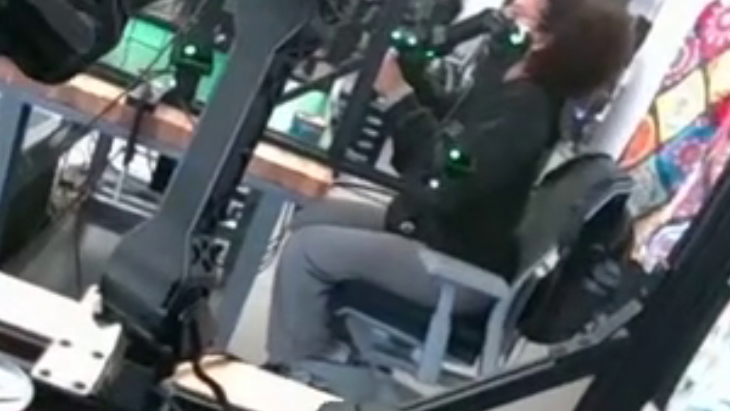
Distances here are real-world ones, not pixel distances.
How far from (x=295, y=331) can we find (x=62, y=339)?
1.616 metres

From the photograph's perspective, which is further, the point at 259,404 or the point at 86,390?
the point at 259,404

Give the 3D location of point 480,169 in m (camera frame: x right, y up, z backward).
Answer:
(0.277, 0.084, -1.992)

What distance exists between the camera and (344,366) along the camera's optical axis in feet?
7.428

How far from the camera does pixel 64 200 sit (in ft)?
8.412

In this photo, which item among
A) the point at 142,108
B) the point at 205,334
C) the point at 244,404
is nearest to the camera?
the point at 205,334

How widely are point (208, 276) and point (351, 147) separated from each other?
133.5 cm

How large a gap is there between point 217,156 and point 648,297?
1.117ft

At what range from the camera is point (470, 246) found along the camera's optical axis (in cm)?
207.5

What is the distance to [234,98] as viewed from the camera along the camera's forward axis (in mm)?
574

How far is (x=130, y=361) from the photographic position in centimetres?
62.2

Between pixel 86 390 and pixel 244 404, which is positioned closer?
pixel 86 390

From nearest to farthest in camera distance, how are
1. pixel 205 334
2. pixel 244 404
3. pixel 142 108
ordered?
pixel 205 334 < pixel 244 404 < pixel 142 108

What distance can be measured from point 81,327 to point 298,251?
5.055 ft

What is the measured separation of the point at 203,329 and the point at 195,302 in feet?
0.095

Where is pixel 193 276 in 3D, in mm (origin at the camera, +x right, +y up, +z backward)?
(-131, -54, -589)

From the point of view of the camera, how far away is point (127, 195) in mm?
2777

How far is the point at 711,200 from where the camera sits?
59.7 centimetres

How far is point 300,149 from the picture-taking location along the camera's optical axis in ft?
6.003

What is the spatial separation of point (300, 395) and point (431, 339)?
1.420 meters

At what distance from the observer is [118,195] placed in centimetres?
275.7

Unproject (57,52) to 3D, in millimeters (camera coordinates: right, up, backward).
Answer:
(-142, 70, -361)
